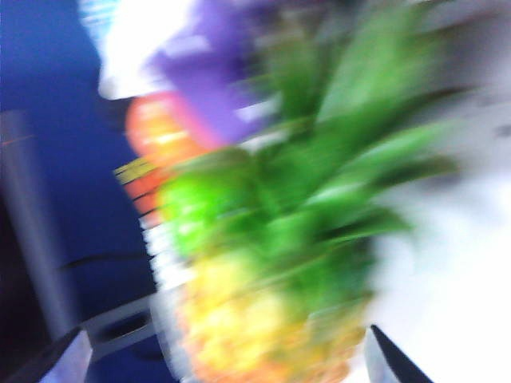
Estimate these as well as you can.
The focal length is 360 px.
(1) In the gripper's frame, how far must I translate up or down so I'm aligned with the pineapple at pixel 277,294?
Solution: down by 2.1 centimetres
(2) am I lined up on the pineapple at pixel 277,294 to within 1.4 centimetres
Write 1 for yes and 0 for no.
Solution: 0
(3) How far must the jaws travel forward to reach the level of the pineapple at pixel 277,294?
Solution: 3.2 centimetres
